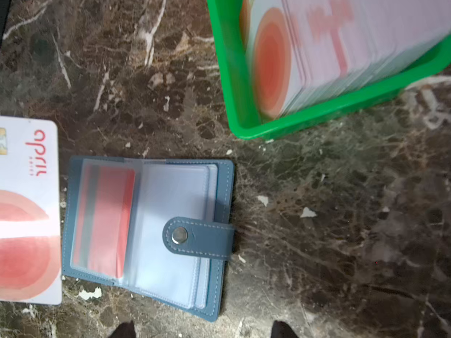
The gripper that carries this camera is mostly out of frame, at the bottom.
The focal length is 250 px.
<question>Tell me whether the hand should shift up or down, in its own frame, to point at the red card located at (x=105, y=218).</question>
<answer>Go down.</answer>
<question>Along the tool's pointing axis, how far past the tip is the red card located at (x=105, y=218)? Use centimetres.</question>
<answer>Around 11.5 centimetres to go.</answer>
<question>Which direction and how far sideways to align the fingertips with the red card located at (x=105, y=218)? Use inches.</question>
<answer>About 3.2 inches to the left, I think.</answer>
